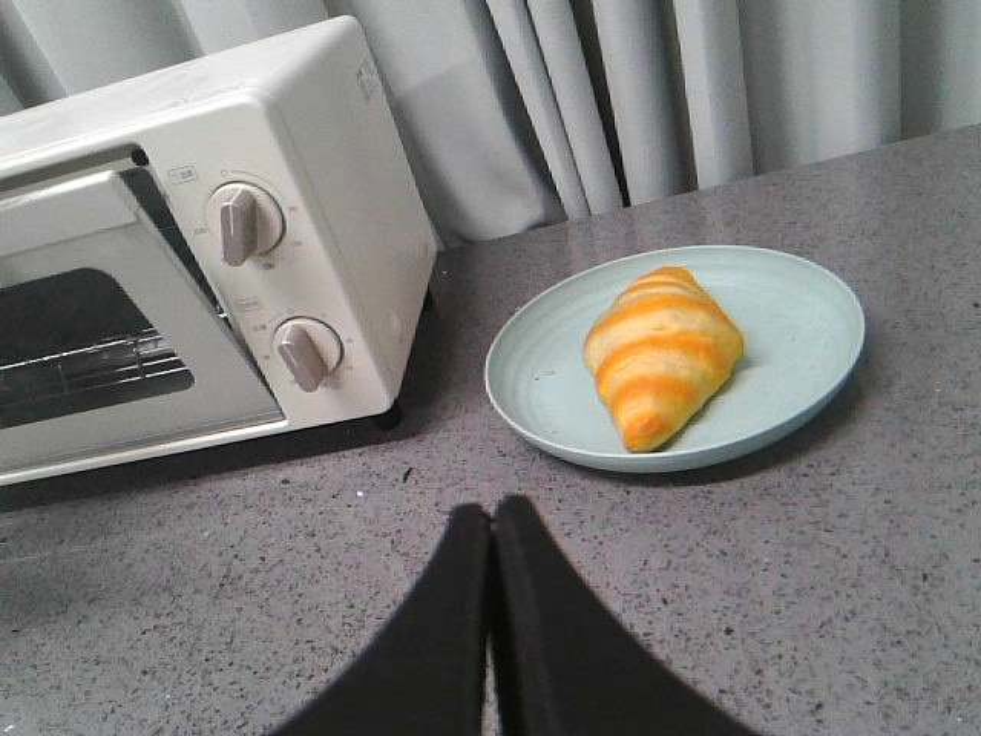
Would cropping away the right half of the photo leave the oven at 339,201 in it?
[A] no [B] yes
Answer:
B
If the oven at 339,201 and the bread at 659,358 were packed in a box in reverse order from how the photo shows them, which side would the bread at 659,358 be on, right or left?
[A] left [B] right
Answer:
A
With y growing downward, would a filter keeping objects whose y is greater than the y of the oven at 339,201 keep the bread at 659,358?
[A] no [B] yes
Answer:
B
